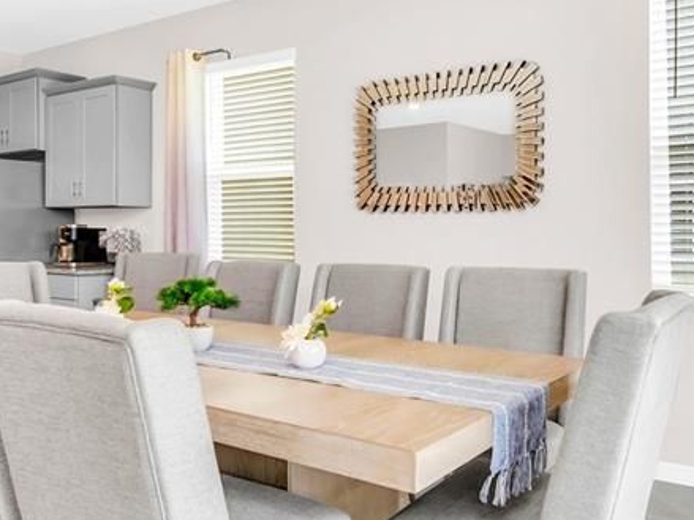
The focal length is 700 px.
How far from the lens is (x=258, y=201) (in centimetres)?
461

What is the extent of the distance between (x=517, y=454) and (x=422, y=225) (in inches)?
86.5

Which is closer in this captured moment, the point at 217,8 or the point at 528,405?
the point at 528,405

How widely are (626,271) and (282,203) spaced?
7.27 feet

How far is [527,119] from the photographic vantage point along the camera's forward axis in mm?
3286

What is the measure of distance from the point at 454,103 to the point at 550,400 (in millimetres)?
2082

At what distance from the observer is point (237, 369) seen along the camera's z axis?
203 cm

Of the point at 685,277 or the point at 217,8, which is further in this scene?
the point at 217,8

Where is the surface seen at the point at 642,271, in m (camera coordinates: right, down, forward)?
(1.31, 0.05, 3.01)

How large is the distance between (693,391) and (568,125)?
1.29 meters

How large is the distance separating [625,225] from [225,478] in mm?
2067

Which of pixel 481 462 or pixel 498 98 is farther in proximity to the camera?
pixel 498 98

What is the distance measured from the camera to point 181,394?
4.08 feet

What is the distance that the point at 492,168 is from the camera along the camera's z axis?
11.2 feet

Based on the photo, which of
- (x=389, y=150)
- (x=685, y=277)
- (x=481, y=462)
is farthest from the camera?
(x=389, y=150)

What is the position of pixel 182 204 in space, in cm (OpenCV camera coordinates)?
(-108, -38, 480)

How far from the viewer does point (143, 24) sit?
5.17 m

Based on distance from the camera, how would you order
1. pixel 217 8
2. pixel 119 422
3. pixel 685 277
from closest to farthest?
pixel 119 422 → pixel 685 277 → pixel 217 8

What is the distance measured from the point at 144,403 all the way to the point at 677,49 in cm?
274

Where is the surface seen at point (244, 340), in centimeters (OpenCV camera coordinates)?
(-35, 28, 250)

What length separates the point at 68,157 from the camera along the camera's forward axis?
522 centimetres

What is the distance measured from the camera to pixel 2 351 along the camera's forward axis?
4.58ft

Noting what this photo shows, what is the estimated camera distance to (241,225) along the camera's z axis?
4733mm
